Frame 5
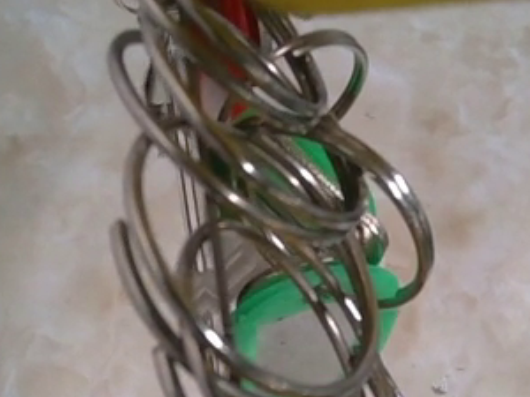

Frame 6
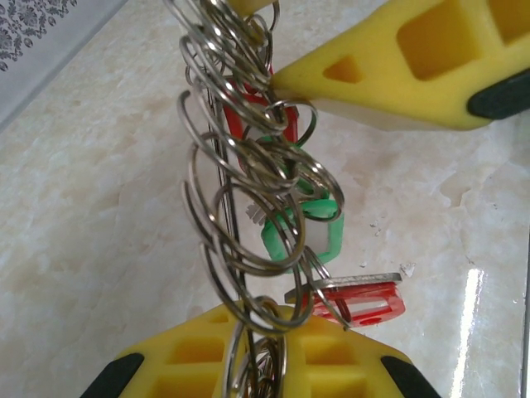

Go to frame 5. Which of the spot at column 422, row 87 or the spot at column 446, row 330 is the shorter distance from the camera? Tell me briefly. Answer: The spot at column 446, row 330, it seems.
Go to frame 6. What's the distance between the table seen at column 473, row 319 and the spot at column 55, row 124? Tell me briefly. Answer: My estimate is 590 millimetres.
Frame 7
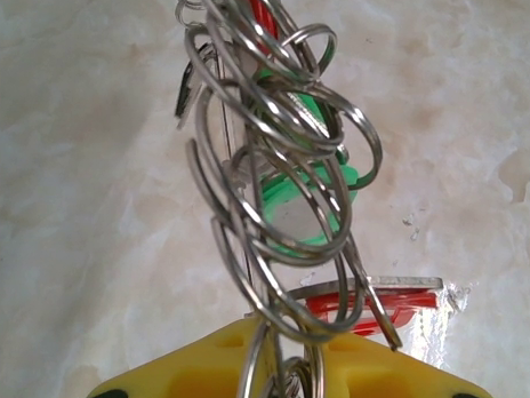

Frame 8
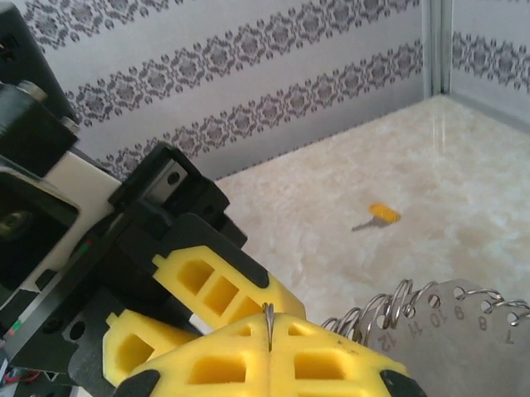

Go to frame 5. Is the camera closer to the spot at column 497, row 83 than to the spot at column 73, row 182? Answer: No.
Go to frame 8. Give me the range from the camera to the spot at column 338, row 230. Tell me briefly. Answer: Roughly 493 millimetres from the viewpoint.
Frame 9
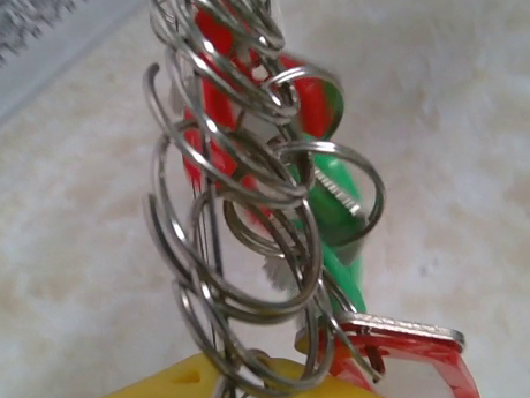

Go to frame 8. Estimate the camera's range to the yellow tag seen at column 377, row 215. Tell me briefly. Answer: I'd estimate 490 millimetres.
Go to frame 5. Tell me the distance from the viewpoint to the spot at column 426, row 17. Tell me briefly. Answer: About 432 millimetres.
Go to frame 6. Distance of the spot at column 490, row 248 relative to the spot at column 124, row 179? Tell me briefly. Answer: Approximately 425 millimetres.
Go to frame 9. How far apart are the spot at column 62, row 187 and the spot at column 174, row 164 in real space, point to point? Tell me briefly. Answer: approx 113 millimetres
